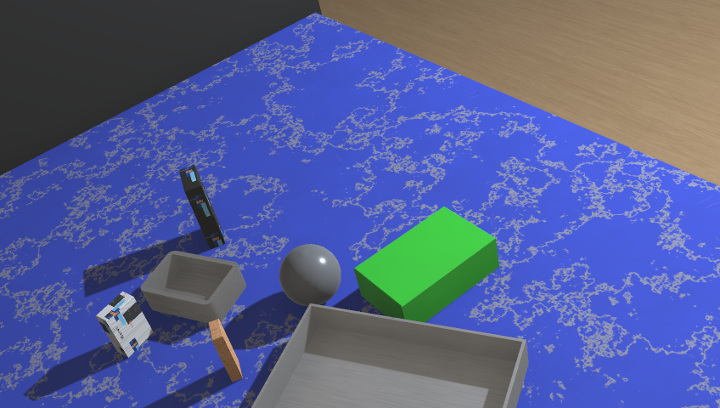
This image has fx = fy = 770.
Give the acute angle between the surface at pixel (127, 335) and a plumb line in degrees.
approx. 0 deg
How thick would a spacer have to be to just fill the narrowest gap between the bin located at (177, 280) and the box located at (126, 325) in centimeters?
approx. 2.6 cm
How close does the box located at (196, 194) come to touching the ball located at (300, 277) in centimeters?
approx. 13.3 cm
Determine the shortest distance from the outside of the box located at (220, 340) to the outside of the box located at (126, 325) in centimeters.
approx. 11.2 cm
